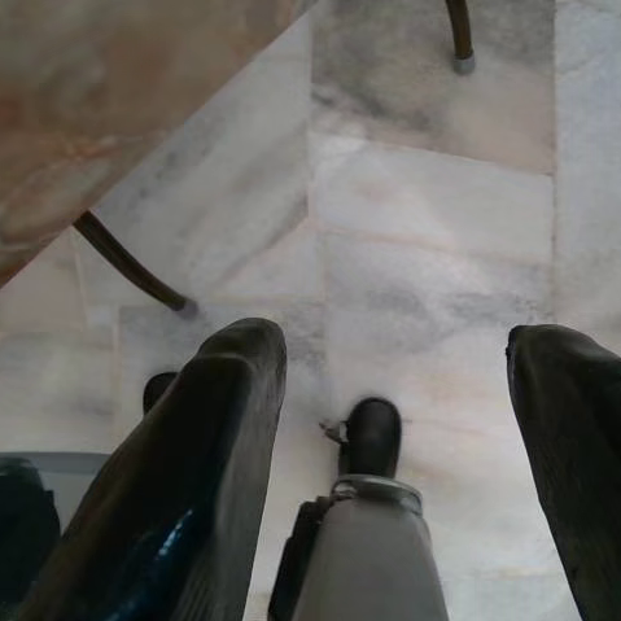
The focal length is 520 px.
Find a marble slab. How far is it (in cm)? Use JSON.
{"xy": [386, 84], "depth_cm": 66.8}
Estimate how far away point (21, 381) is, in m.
0.66
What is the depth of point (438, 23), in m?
0.67
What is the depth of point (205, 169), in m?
0.67
